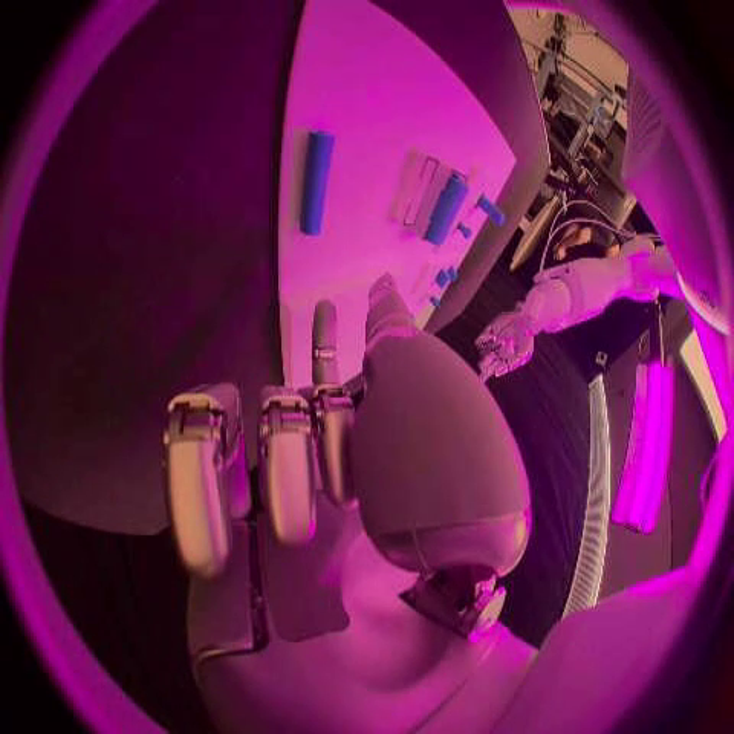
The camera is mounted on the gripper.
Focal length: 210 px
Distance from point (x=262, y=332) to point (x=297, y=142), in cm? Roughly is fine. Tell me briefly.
It comes to 13 cm.
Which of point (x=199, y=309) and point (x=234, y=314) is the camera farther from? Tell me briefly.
Point (x=234, y=314), it's more distant.
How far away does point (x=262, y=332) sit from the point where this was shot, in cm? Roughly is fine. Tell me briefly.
It's about 18 cm away.
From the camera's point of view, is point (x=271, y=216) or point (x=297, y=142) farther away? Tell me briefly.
I'd go with point (x=271, y=216).
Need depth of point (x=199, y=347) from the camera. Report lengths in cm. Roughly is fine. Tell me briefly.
14 cm.
